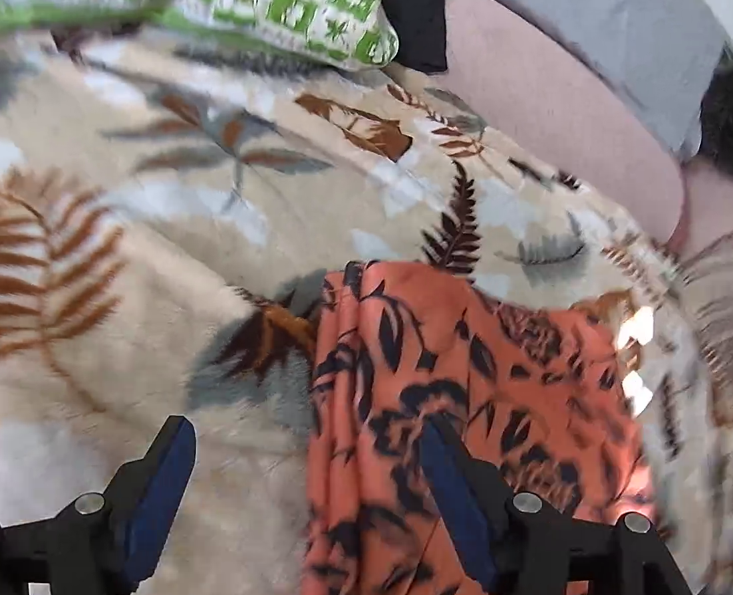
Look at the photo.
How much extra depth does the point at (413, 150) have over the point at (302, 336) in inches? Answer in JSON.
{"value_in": 7.2}

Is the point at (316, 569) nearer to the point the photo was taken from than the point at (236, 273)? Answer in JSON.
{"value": true}

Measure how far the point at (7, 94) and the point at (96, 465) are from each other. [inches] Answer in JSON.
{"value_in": 12.5}

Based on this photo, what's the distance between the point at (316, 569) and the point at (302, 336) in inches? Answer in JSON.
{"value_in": 4.6}

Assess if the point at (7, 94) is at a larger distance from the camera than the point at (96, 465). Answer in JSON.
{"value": true}

